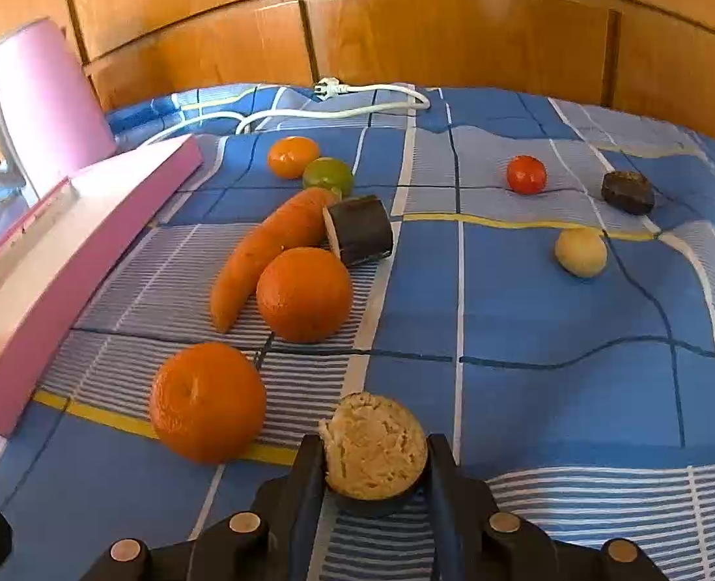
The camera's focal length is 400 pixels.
point-to-point distance the spot at (557, 498)–the spot at (284, 70) (centimetres): 55.5
depth at the spot at (122, 213) (centimetres): 23.8
depth to the spot at (285, 169) (centimetres): 29.0
